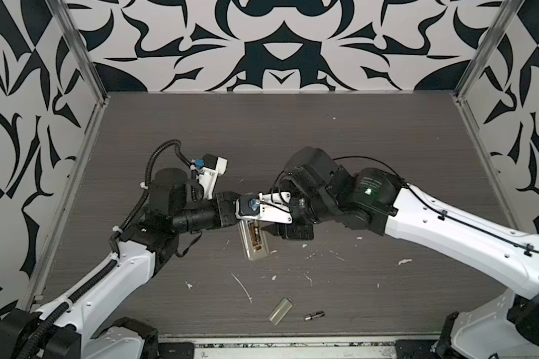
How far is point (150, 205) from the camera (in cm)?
65.0
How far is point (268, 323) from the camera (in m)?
0.803
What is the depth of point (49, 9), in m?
0.996
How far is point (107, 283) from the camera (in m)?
0.511
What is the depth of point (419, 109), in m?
1.245
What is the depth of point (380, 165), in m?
0.560
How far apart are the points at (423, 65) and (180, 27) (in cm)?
75.7
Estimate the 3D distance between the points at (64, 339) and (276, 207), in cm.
31.6
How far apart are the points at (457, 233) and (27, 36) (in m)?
0.977
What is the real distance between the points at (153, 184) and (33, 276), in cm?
52.6
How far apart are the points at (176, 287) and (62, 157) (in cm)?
50.3
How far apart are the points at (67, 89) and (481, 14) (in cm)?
118.4
